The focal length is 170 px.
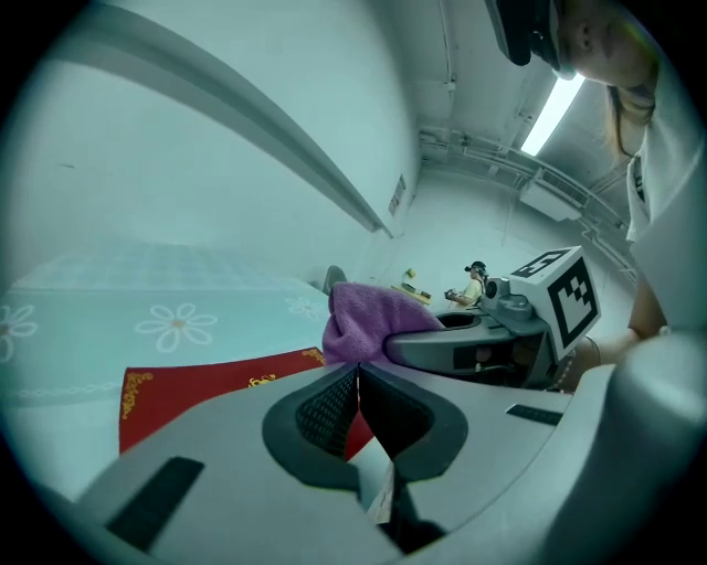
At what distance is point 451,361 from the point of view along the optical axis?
10.8 cm

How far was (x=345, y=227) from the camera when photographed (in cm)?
162.4

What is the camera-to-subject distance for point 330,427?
0.07 meters

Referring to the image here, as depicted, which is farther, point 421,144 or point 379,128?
point 421,144

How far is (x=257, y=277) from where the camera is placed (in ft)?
1.95

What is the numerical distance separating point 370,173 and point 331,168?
1.602 feet

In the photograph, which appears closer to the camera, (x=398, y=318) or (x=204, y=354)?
(x=398, y=318)

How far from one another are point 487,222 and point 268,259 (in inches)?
122.33

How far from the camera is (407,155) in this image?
183.9 centimetres

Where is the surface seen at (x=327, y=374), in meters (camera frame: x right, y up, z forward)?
(-0.015, -0.052, 0.085)

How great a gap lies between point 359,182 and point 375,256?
1.41 m

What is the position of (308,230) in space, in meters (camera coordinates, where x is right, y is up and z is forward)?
(-0.344, 0.391, 1.210)

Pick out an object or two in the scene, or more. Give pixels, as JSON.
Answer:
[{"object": "ceiling strip lamp", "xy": [550, 112]}]

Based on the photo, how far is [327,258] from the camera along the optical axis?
1570mm

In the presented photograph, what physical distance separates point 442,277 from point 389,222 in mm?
1232

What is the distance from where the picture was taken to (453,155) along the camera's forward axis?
6.754ft

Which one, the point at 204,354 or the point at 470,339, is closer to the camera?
the point at 470,339

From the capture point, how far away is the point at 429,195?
2566 mm
